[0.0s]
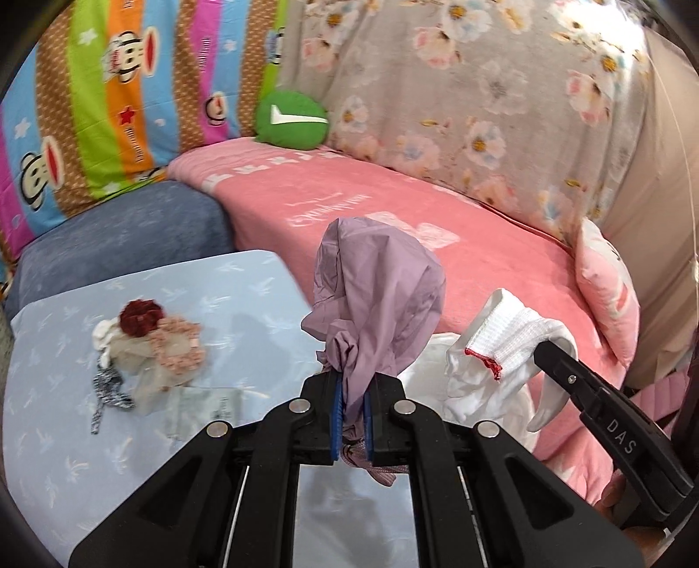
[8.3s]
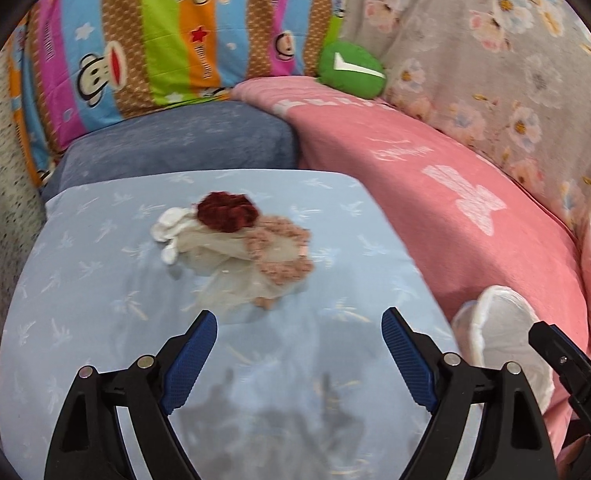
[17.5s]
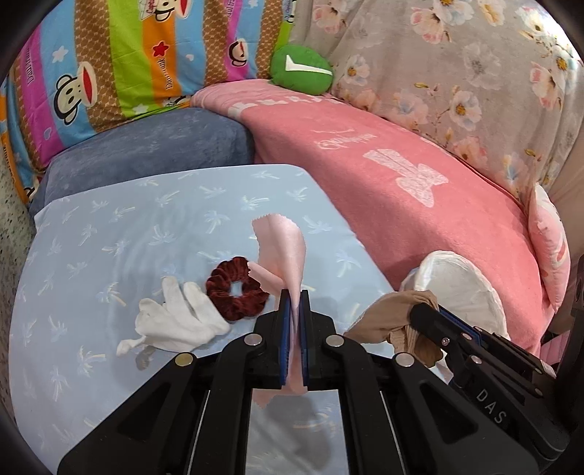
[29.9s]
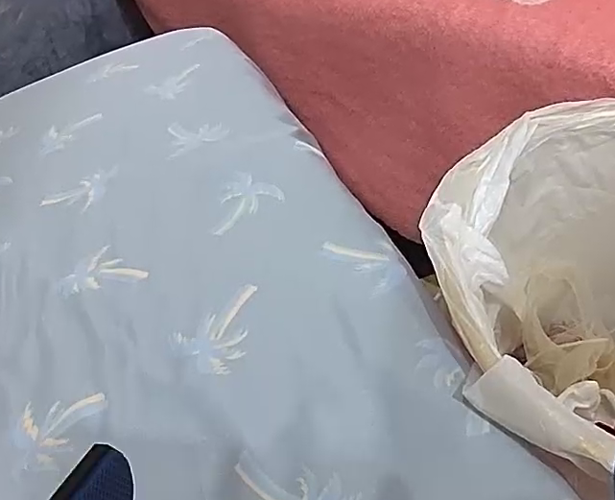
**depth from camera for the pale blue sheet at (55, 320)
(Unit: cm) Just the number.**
29.8

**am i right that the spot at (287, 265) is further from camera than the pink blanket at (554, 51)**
No.

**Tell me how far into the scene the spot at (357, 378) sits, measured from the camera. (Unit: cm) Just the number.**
24.4

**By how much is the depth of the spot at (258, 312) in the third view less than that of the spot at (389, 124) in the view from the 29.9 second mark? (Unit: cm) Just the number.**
25.1

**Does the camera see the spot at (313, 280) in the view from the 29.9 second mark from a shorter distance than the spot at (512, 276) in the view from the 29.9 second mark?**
Yes.

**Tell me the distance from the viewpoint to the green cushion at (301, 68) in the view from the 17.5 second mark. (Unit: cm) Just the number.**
92.8

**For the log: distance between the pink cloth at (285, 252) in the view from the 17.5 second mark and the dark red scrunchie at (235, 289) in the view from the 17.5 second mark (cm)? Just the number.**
17.1

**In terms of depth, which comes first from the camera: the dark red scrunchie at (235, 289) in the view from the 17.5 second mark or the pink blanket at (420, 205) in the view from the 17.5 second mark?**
dark red scrunchie

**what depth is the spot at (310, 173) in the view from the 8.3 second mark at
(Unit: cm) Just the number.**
47.0

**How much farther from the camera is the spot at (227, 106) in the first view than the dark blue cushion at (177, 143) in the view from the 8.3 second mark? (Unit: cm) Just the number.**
30.7

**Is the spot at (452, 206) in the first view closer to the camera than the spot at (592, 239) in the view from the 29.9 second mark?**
No.

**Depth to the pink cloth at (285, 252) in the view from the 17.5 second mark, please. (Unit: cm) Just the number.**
12.5

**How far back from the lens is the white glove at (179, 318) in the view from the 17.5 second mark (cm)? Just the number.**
20.5

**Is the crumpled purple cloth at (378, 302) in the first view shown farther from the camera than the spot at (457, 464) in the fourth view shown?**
No.

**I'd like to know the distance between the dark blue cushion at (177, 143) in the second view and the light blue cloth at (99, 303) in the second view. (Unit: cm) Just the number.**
45.6

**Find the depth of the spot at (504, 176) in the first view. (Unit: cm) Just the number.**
80.5

